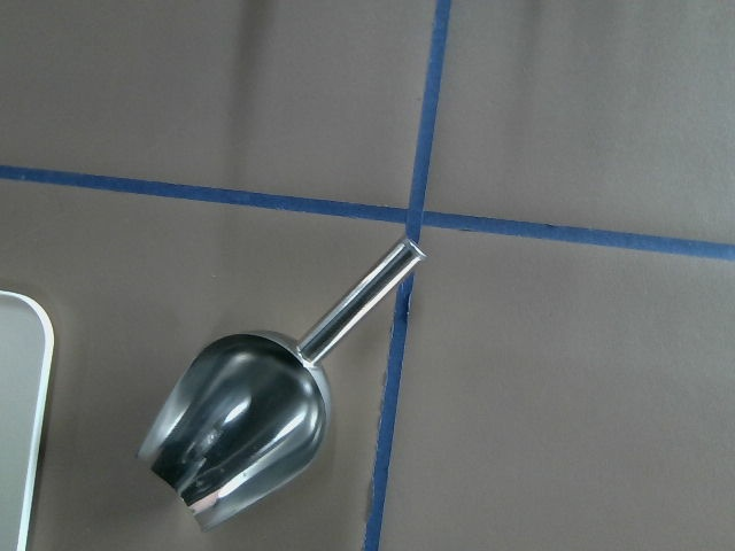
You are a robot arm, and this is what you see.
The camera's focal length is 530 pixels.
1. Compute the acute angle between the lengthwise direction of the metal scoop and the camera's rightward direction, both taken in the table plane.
~46 deg.
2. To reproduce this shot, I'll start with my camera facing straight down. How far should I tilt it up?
~6 deg.
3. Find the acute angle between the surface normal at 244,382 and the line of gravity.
~10 deg.
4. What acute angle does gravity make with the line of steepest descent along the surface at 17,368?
~89 deg.
